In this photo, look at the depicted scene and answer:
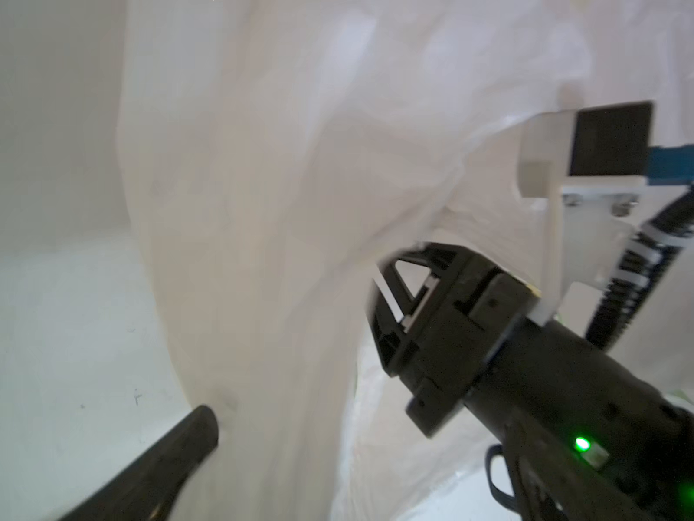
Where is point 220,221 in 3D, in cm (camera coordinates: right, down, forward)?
(-9.5, -2.7, 22.3)

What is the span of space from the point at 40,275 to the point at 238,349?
125mm

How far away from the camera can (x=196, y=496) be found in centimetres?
19.4

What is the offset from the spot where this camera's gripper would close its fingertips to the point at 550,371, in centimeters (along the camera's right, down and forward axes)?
(7.2, -1.2, 1.0)

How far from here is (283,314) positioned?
0.231 metres

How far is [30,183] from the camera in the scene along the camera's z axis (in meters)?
0.190

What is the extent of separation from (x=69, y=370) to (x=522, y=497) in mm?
249

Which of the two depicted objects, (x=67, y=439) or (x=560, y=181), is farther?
(x=67, y=439)

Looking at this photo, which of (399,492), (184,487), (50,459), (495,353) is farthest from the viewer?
(399,492)

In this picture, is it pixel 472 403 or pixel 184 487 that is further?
pixel 472 403

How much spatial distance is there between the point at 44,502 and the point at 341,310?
21.0 centimetres

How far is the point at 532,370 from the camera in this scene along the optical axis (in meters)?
0.106

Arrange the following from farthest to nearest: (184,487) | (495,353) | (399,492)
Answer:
(399,492) → (495,353) → (184,487)

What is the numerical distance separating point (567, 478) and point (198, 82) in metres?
0.284

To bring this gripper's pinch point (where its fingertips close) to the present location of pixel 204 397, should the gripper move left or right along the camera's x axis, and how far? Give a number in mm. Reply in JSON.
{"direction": "left", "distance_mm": 105}

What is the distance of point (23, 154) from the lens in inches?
7.48

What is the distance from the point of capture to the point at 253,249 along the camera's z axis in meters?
0.230

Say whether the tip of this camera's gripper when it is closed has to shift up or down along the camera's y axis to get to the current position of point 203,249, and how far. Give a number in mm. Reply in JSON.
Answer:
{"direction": "up", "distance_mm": 58}

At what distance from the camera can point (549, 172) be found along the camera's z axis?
0.402 ft

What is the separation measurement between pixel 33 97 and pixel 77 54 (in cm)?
3.8

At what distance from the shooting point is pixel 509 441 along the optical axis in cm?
8.8

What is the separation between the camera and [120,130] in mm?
207

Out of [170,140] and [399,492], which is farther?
[399,492]

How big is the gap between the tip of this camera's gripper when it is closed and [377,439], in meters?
0.184

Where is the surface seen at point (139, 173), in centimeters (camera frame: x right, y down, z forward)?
(-14.3, -5.6, 20.8)

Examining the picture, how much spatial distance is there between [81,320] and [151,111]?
0.139 metres

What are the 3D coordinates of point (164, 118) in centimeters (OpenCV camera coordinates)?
(-13.1, -9.5, 21.6)
